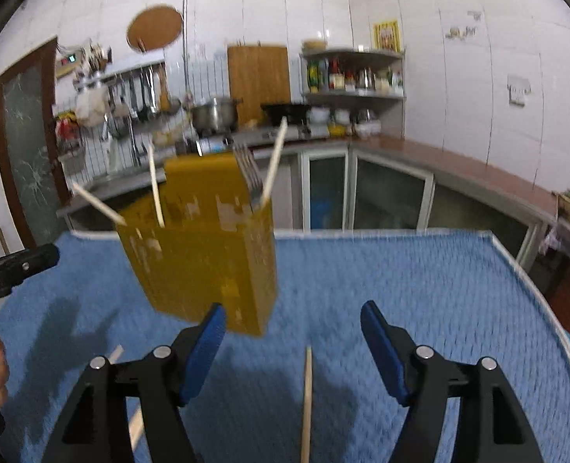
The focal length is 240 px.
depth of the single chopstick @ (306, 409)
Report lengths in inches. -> approximately 6.3 inches
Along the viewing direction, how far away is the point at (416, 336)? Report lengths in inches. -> approximately 8.4 inches
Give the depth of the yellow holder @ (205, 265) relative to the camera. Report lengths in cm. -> approximately 19.6 centimeters
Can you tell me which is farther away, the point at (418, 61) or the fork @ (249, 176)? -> the point at (418, 61)
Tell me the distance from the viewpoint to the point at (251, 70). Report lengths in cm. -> approximately 133.9 centimeters
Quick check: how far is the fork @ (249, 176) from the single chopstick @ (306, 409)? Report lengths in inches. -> approximately 8.6 inches
